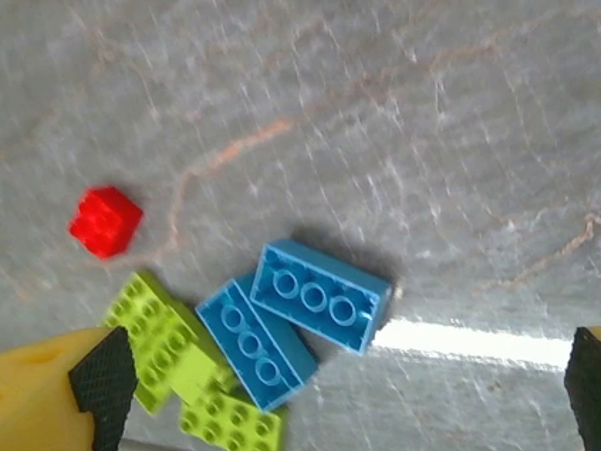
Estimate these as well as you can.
Horizontally in the image, is the lime green lego at (229,421) on the left or the right of the blue brick at (336,300)?
=> left
Is the blue brick at (336,300) over 4 in across? Return a boolean.
=> False
Fingers open to 0.7 in. Is the lime green lego at (229,421) too wide for them? Return a boolean.
=> True
Which vertical direction in the frame gets the lime green lego at (229,421) over to the blue brick at (336,300)?
=> up
